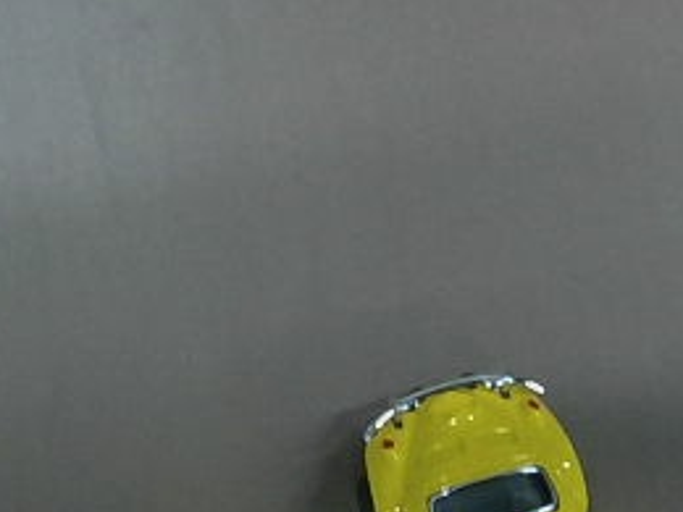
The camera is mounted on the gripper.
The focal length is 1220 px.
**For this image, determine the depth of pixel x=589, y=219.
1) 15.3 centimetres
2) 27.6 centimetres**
2) 27.6 centimetres

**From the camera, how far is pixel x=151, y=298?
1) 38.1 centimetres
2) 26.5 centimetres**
2) 26.5 centimetres

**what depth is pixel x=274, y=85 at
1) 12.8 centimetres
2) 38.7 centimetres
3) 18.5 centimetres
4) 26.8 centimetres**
4) 26.8 centimetres

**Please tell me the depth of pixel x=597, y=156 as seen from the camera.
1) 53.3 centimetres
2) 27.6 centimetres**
2) 27.6 centimetres

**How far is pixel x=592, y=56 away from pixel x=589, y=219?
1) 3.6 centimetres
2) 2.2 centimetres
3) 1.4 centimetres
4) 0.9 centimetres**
1) 3.6 centimetres

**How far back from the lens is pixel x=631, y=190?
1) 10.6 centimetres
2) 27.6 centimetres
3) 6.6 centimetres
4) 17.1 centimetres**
2) 27.6 centimetres

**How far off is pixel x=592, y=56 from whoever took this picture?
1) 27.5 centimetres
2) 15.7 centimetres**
1) 27.5 centimetres

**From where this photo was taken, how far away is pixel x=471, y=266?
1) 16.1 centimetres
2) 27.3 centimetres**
2) 27.3 centimetres

